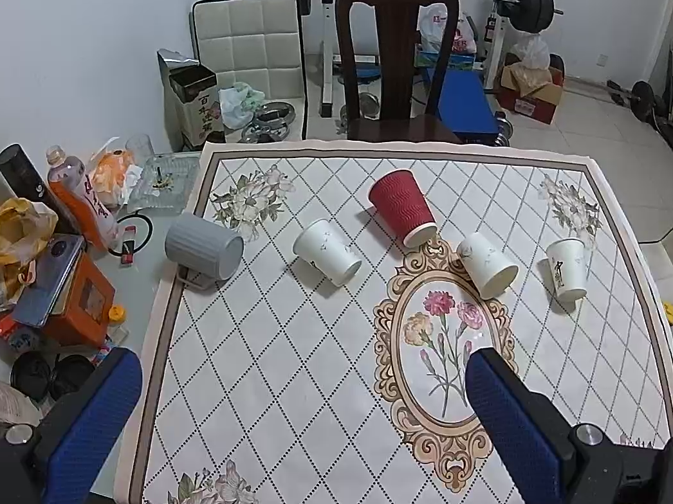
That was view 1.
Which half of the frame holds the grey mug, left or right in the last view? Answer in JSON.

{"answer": "left"}

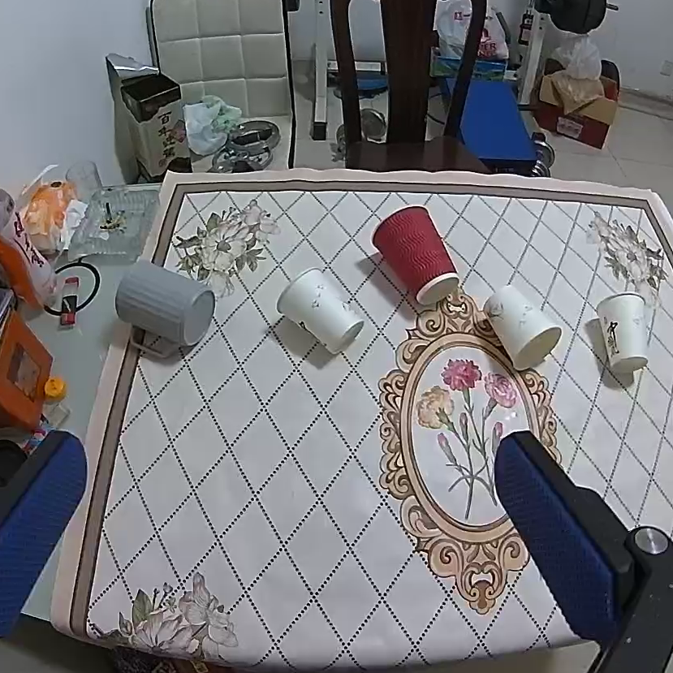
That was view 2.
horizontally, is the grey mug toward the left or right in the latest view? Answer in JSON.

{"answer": "left"}

